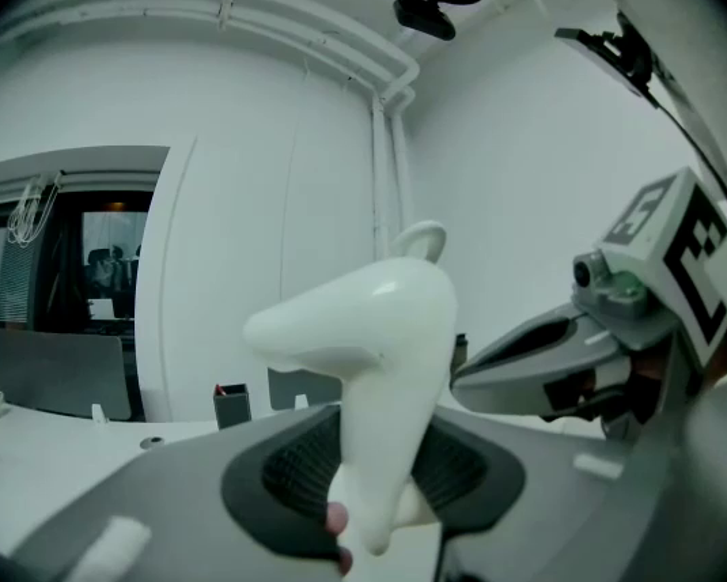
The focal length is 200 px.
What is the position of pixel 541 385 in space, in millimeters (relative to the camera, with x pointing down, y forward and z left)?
(44, 73, -85)

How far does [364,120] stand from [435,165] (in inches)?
23.65

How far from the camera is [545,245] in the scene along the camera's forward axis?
685 millimetres

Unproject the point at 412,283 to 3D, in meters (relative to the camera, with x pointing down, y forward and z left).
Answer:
(-0.003, 0.078, -0.019)

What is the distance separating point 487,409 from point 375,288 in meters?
0.097

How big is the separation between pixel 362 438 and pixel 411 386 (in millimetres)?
35

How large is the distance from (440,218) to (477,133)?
533 mm

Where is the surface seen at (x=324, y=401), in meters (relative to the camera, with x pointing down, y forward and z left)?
(0.363, 0.609, 0.129)

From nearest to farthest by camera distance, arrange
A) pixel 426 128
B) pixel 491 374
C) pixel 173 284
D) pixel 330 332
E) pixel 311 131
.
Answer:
pixel 330 332
pixel 491 374
pixel 173 284
pixel 311 131
pixel 426 128

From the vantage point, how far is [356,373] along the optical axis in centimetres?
7.9

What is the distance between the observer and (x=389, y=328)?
0.238 feet

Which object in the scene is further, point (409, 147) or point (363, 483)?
point (409, 147)

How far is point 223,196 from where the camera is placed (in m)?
0.696

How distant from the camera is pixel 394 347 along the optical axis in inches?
2.85

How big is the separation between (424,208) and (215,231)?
109.7cm

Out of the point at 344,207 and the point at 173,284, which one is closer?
the point at 173,284

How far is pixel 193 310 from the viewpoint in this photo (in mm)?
605

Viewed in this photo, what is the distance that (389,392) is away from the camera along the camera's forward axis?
0.073m

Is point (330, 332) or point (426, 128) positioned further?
point (426, 128)

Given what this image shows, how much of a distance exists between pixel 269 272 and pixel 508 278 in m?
1.036

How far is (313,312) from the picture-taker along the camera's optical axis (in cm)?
8.0

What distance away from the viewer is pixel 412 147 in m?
1.263

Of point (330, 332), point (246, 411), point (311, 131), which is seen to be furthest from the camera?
point (311, 131)
